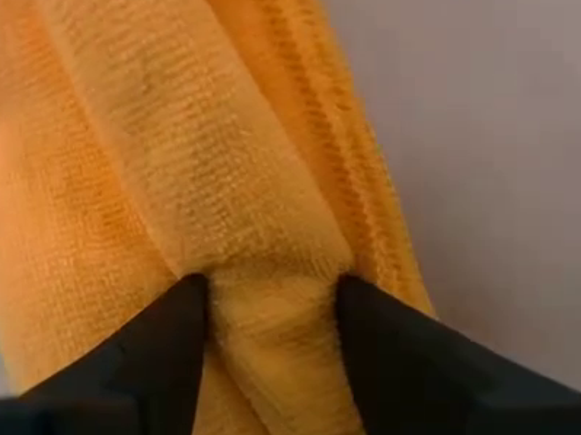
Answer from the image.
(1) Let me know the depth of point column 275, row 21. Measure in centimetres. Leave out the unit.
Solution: 11.2
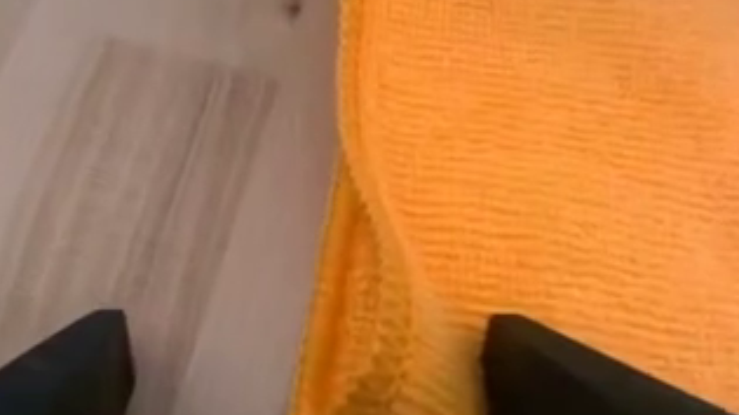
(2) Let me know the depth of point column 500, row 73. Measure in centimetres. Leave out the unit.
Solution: 13.0
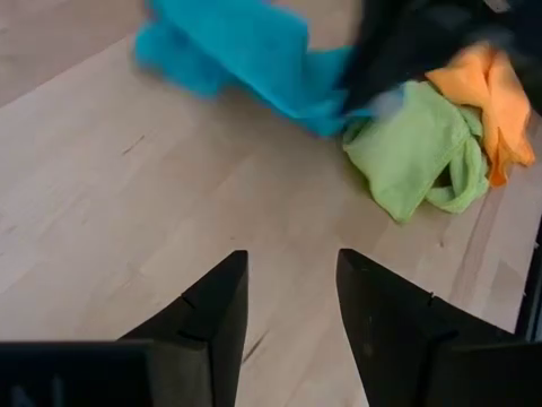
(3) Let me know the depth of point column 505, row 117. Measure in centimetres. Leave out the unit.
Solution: 44.3
